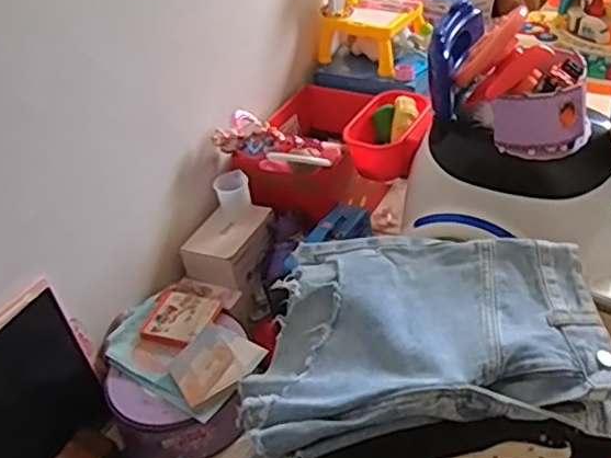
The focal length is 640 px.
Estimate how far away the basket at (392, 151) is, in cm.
112.2
